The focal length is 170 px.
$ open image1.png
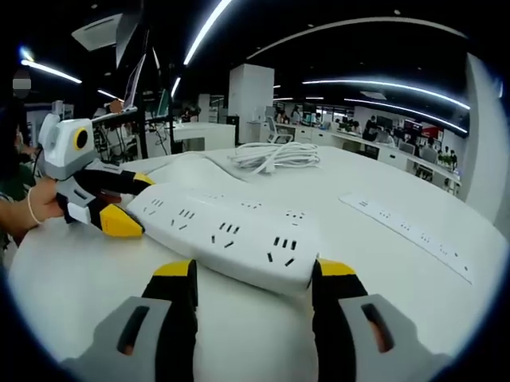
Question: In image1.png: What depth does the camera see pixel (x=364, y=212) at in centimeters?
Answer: About 21.8 cm

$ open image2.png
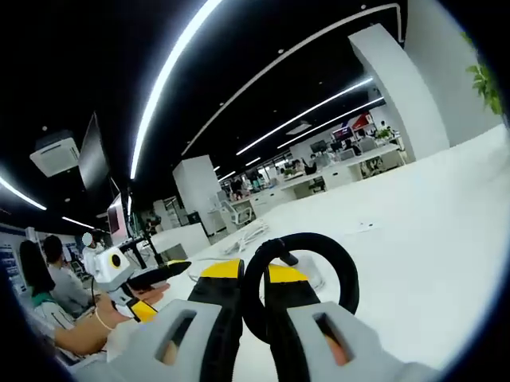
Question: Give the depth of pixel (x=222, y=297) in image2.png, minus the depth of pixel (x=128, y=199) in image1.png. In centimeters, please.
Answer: -15.0 cm

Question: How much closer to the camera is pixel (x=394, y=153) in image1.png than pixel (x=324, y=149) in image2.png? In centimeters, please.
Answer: 339.2 cm

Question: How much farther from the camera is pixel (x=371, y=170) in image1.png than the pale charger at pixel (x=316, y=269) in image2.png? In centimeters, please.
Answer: 17.2 cm

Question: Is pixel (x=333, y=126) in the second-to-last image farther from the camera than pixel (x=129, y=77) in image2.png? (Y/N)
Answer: Y

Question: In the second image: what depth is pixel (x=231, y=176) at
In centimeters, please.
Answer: About 558.5 cm

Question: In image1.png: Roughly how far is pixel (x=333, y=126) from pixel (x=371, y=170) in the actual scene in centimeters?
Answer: About 405.0 cm

